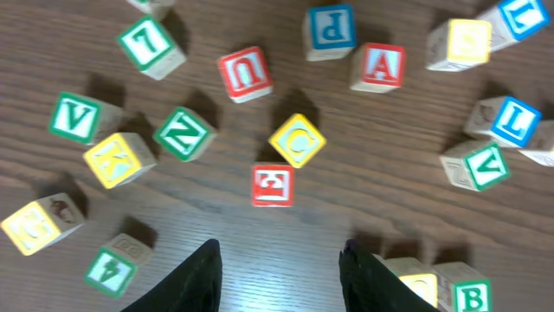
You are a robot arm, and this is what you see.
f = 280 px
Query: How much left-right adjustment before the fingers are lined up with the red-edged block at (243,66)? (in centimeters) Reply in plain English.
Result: The side offset from the fingertips to the red-edged block at (243,66) works out to 2.4 cm left.
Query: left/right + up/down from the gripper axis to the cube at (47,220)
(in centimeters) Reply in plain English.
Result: To line the gripper up with the cube at (47,220) in its own frame, it should move 16.4 cm left and 5.6 cm down.
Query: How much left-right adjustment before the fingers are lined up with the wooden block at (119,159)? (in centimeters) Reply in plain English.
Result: The side offset from the fingertips to the wooden block at (119,159) works out to 11.1 cm left.
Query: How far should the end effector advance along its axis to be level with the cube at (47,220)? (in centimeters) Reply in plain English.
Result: To be level with the cube at (47,220), the gripper must still advance 8.6 cm.
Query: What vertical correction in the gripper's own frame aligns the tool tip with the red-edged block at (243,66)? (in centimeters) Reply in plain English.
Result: The TCP, moving up or down in the gripper frame to center on the red-edged block at (243,66), needs to go 4.2 cm up.
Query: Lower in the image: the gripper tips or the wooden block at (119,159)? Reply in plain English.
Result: The gripper tips are lower in the image.
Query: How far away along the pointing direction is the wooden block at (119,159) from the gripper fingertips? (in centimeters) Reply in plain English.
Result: Depth-wise, along the approach, the wooden block at (119,159) lies in front of the fingers by 10.5 cm.
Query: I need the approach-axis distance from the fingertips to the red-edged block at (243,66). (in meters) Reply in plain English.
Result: Counting only the direction the gripper points, the red-edged block at (243,66) is ahead of the jaw tips by 0.134 m.
